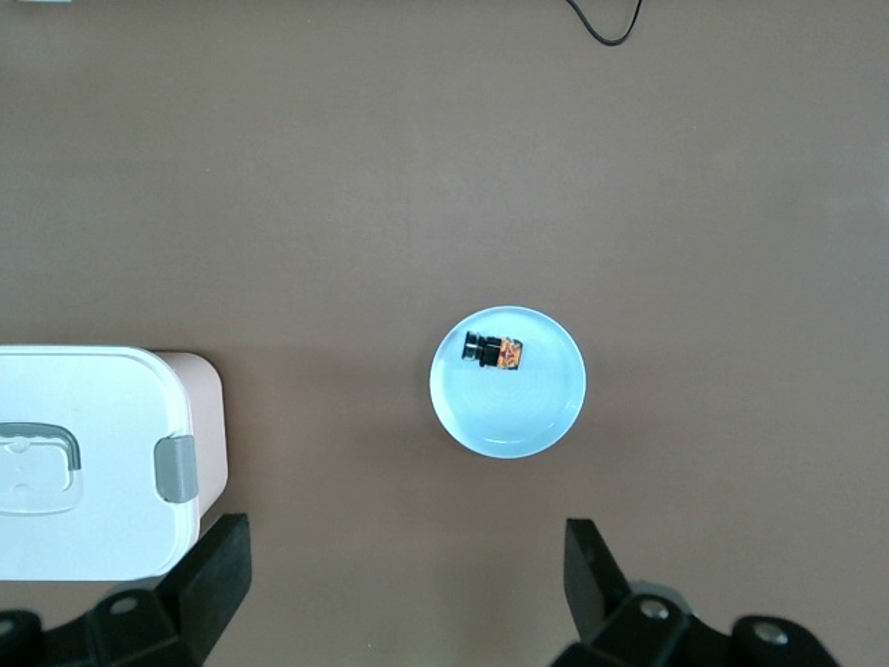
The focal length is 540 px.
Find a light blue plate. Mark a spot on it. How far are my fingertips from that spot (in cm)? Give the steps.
Where the fingertips would meet: at (412, 531), depth ≈ 16.4 cm
Light blue plate: at (502, 413), depth ≈ 65.8 cm
Forward = object depth − fingertip depth = 65.8 − 16.4 = 49.4 cm
Right of the fingertips ≈ 7.7 cm
Down from the fingertips ≈ 3.5 cm
Straight-line distance = √(forward² + right² + down²) = √(49.4² + 7.7² + 3.5²) = 50.1 cm
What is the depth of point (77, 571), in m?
0.536
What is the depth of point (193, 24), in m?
0.622
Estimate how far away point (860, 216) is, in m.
0.617
